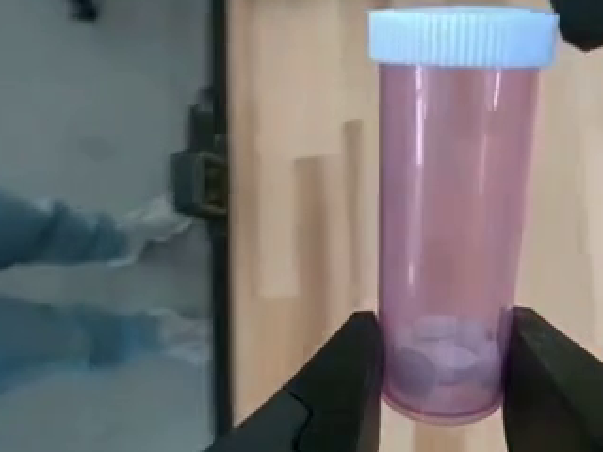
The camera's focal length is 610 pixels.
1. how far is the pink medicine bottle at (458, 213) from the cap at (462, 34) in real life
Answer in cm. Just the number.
2.4
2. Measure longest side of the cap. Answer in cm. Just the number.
2.6
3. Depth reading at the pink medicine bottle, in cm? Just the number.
8.7
